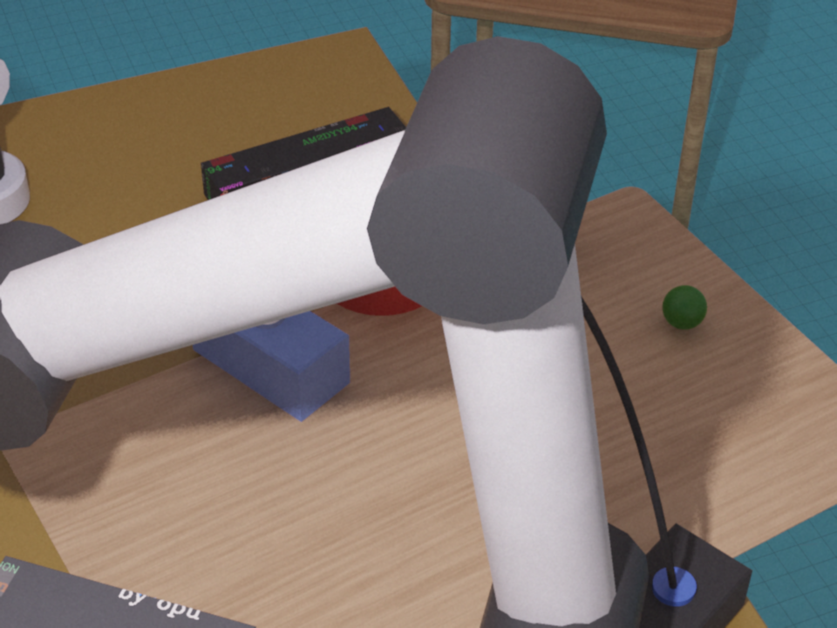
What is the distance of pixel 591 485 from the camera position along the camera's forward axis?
34.12 inches

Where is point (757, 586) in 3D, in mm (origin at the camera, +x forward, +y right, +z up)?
(2108, 442, -356)

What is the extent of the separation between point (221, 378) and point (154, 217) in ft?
0.708

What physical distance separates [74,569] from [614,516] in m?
0.399

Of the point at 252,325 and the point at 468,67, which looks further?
the point at 252,325

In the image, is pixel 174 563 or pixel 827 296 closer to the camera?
pixel 174 563

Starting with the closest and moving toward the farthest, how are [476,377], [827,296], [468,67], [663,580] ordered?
[468,67]
[476,377]
[663,580]
[827,296]

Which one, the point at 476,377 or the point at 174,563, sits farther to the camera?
the point at 174,563

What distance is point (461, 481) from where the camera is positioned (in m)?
1.234

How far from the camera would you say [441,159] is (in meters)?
0.698

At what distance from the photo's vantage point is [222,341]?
4.229 ft

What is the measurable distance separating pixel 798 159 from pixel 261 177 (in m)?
1.546

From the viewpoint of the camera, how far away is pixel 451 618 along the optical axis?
1142 mm

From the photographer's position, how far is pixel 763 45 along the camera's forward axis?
300.7cm

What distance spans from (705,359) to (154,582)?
1.590 ft

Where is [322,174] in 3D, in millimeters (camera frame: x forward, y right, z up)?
(782, -47, 68)

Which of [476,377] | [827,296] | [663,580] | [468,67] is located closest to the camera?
[468,67]

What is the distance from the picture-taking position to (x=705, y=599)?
110.2cm

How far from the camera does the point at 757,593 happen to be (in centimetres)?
209.9

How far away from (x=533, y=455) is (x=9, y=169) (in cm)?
77.8

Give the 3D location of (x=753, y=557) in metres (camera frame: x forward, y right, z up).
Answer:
(2.142, 0.445, -0.323)

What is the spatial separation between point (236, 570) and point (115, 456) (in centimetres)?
14.9

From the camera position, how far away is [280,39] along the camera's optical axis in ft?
9.856
